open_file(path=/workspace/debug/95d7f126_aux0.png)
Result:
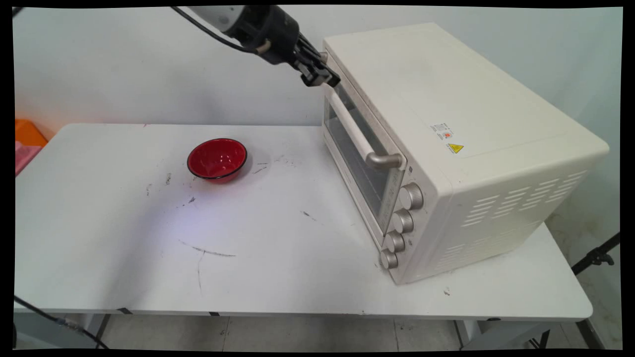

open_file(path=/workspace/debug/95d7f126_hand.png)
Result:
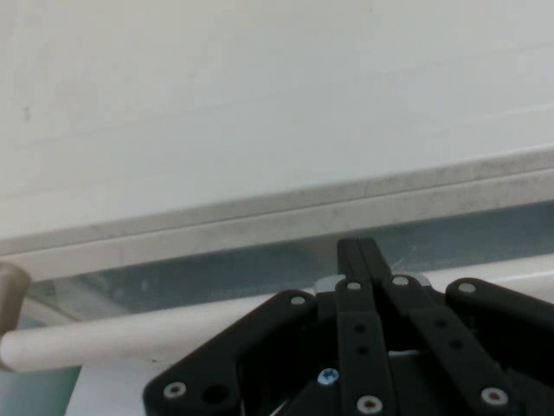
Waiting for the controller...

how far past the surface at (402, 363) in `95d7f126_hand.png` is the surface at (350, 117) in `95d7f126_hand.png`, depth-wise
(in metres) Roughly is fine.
about 0.13m

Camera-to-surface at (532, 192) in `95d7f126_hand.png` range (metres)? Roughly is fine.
about 0.24m

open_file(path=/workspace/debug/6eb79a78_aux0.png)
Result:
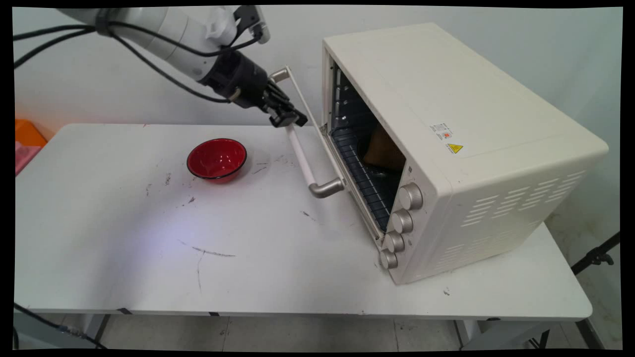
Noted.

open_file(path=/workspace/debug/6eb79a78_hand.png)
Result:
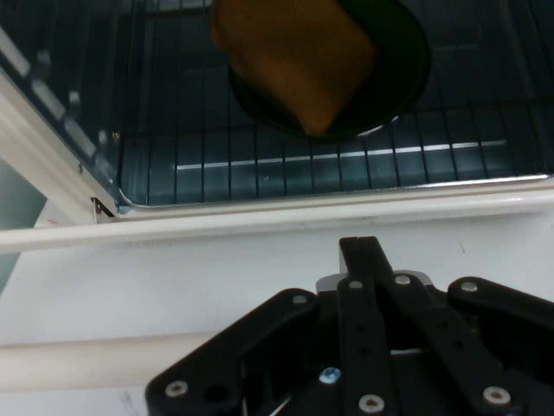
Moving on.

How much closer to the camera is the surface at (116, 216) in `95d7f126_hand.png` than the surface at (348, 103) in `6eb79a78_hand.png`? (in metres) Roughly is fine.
0.18m

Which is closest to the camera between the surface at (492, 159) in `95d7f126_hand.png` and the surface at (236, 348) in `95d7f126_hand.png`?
the surface at (236, 348) in `95d7f126_hand.png`

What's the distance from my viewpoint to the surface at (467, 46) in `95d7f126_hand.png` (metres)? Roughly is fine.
about 0.26m

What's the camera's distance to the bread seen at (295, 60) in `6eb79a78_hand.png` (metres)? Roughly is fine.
about 0.41m

